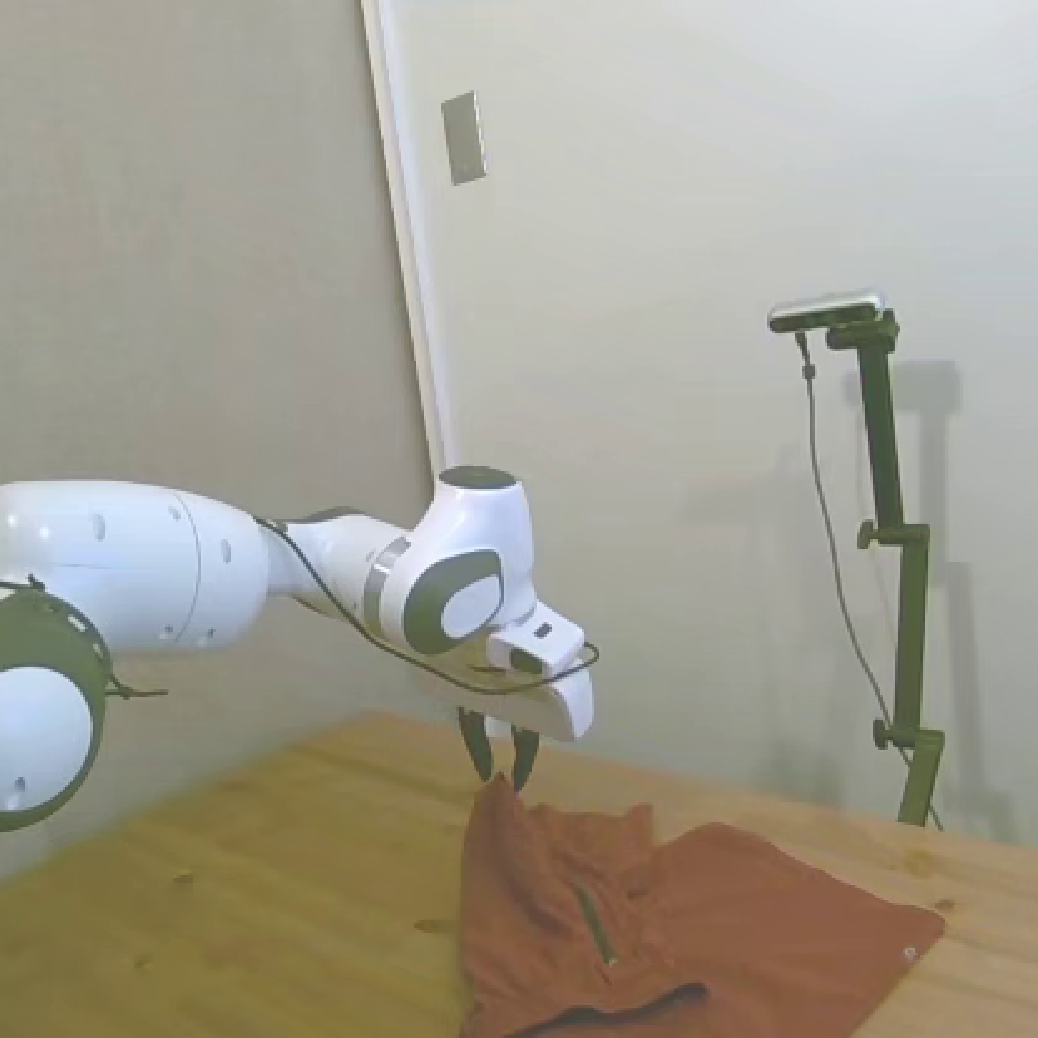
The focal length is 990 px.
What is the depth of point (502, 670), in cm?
92.4
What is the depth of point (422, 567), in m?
0.785
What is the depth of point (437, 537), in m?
0.804
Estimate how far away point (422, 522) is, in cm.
81.9
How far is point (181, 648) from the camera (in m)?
0.612
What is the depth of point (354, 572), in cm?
81.5
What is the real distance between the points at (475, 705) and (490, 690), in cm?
4.2
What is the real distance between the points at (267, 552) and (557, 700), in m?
0.353
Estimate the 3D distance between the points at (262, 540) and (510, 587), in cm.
28.3
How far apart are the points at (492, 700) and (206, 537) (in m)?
0.419
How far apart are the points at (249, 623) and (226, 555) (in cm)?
5.3
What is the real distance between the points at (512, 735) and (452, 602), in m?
0.232
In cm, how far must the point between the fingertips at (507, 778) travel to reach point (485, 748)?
4.6
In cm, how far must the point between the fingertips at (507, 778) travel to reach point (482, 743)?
5.2
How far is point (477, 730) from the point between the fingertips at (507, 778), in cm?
6.7
